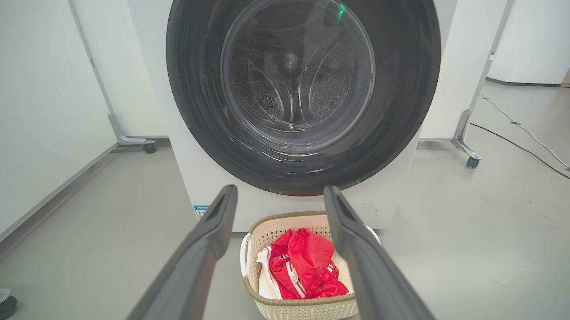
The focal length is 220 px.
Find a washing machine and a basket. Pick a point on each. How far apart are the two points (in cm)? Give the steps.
Washing machine: pixel (294, 80), depth ≈ 46.6 cm
Basket: pixel (333, 308), depth ≈ 39.3 cm
Gap in the image plane ≈ 45.2 cm
Depth gap = 46.6 - 39.3 = 7.3 cm
Total distance = √(gap in the image plane² + depth gap²) = √(45.2² + 7.3²) = 45.8 cm
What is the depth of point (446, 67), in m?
0.906
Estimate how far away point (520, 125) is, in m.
1.427
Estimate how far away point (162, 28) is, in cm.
37.8
